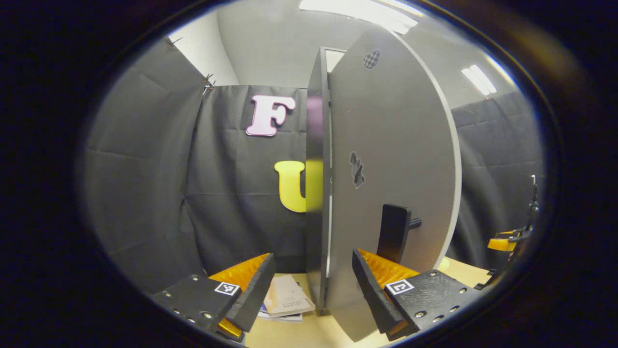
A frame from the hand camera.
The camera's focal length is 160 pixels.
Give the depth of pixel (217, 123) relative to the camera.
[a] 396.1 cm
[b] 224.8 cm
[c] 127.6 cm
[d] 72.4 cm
d
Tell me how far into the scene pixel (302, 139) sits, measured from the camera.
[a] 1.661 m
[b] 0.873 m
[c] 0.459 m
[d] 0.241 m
b
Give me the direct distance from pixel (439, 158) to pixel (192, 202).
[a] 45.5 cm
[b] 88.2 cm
b
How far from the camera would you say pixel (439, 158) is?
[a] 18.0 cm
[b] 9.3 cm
b
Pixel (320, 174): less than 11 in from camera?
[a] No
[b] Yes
a
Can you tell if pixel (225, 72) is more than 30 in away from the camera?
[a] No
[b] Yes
b
